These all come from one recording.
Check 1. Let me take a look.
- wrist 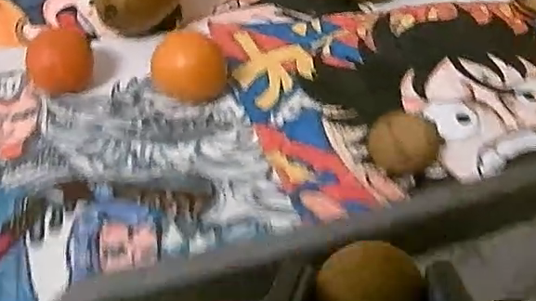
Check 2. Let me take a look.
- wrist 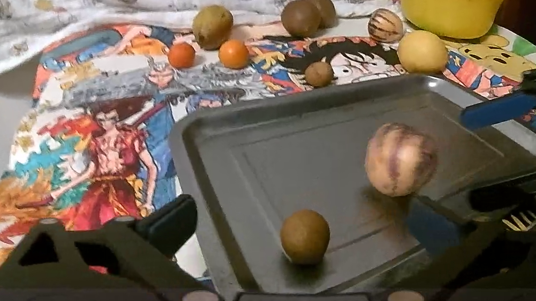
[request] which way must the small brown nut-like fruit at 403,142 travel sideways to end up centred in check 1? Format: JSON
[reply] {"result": "left"}
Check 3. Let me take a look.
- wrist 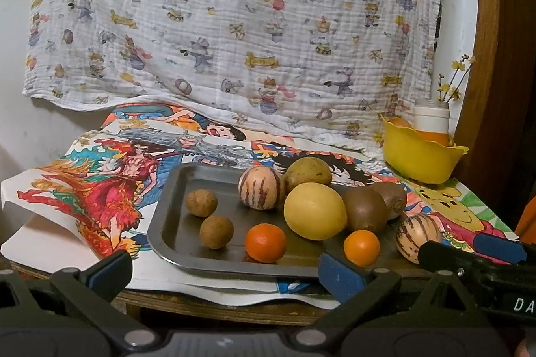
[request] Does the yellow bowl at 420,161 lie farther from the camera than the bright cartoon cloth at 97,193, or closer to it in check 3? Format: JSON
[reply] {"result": "farther"}
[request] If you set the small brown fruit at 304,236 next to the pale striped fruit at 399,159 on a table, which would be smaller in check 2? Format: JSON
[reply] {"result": "small brown fruit"}
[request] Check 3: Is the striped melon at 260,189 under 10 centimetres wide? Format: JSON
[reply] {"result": true}
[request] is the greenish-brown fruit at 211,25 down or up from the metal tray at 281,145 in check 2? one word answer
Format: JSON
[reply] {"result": "up"}
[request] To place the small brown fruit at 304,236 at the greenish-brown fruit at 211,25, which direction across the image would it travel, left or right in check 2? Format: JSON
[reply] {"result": "left"}
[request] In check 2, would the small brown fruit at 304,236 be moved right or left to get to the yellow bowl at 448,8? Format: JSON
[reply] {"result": "right"}
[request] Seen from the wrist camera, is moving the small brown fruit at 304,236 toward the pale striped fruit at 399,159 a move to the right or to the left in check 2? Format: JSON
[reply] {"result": "right"}
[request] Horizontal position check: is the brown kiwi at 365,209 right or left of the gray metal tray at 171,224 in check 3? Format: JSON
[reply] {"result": "right"}
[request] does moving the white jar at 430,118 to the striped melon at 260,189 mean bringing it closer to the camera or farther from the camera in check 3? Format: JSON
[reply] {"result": "closer"}
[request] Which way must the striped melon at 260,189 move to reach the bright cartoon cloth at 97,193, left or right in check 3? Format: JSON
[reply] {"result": "left"}
